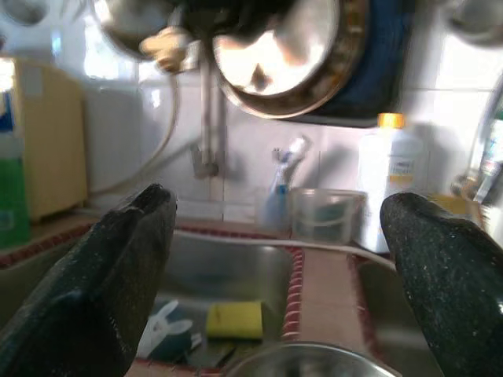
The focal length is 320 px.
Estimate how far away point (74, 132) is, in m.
0.630
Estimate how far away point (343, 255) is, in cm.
49.3
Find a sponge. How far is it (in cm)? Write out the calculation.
Position in the image: (231, 320)
Edge pixels: (207, 320), (262, 320)
Span in pixels = 262 − 207 = 55 px
Physical span ≈ 9.3 cm
Depth = focal length × physical span / span in pixels = 320 × 9.3 / 55 = 54.1 cm
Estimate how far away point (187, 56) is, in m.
0.415
